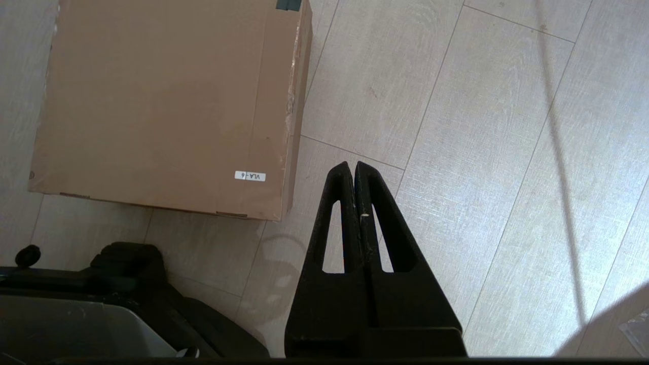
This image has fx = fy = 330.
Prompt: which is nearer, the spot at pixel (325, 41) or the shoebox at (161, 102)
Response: The shoebox at (161, 102) is closer.

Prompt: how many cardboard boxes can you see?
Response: just one

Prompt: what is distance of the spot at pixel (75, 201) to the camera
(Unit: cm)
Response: Around 63.3 cm.

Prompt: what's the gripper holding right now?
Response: nothing, it's empty

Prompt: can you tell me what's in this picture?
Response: a black gripper points out over a light wood-look floor, with a brown cardboard box at the upper left and some dark equipment at the lower left.

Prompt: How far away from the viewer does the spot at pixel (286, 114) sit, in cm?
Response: Somewhere near 45.7 cm.

